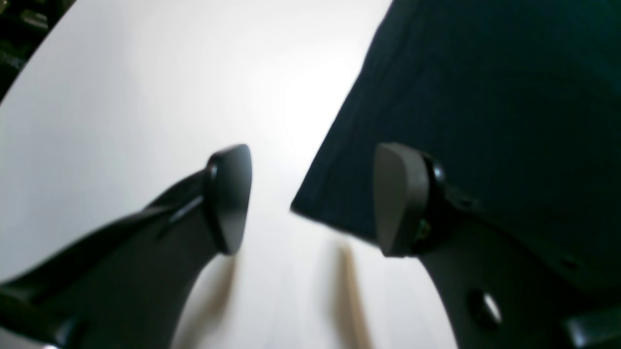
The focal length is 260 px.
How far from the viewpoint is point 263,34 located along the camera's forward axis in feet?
0.694

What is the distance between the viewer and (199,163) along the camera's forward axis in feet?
0.578

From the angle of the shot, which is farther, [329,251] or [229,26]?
[229,26]

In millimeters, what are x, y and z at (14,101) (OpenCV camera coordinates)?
(-234, -59, 199)

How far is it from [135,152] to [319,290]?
0.502 feet

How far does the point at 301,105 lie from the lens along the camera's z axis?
18.9 cm

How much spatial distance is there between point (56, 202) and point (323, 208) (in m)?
0.174

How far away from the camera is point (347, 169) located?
0.174 meters

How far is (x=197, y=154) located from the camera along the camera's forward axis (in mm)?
178

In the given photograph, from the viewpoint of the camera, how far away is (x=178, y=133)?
184mm

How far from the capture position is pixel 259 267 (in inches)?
6.15

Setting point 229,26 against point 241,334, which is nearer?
point 241,334

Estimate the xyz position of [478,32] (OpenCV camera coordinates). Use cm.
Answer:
(13.4, -12.0, 21.6)

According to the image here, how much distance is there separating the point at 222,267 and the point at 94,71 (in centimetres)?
18.8

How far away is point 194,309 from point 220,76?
159 millimetres

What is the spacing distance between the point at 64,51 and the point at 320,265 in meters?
0.268

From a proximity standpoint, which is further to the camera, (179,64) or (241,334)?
(179,64)

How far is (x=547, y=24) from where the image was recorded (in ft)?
0.706

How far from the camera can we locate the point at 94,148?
182 millimetres

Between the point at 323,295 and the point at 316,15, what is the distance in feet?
0.696

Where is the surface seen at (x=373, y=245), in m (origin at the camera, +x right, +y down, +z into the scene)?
(0.034, 0.041, 0.158)
